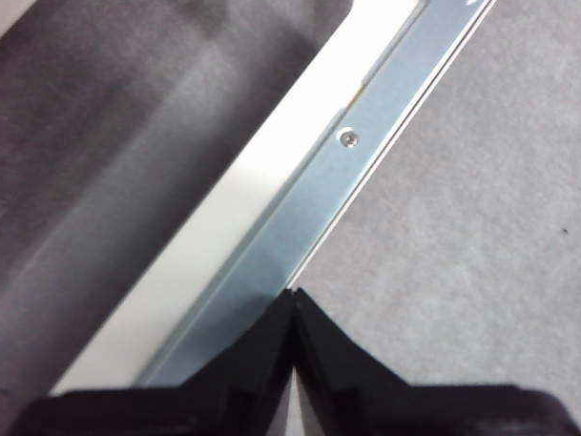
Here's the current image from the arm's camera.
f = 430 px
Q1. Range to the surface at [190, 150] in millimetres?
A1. 194 millimetres

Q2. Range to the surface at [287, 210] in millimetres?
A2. 143 millimetres

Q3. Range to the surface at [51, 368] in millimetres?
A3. 179 millimetres

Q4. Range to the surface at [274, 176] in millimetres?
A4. 150 millimetres

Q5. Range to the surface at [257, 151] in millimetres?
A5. 151 millimetres

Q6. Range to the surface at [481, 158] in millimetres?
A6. 217 millimetres

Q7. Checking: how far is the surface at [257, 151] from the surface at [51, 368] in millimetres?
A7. 124 millimetres

